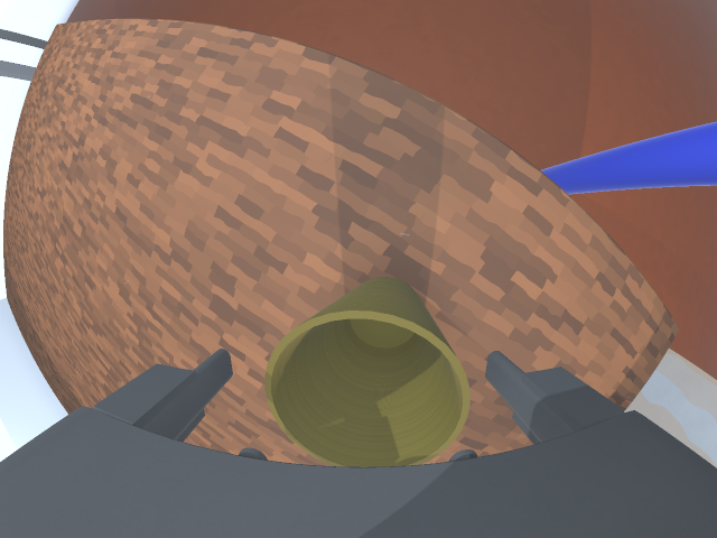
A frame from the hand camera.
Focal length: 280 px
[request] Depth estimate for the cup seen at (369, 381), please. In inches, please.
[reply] 6.9 inches
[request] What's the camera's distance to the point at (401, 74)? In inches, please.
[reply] 32.2 inches
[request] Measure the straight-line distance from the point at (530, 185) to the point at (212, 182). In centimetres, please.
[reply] 26.0 centimetres
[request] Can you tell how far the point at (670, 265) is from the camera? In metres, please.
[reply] 0.729 metres
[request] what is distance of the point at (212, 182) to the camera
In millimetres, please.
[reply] 217 millimetres
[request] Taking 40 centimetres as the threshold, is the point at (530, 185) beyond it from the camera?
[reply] no
